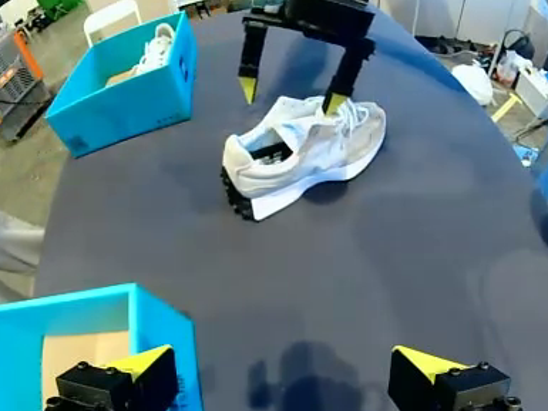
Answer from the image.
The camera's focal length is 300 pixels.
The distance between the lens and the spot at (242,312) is 14.3 inches.
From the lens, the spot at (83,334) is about 14.0 inches away.
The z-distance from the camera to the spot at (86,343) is 13.8 inches.
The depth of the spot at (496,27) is 73.6 inches.
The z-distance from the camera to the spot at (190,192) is 19.1 inches.
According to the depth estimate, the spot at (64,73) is 115.3 inches from the camera.
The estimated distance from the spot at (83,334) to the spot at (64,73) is 159.0 inches.
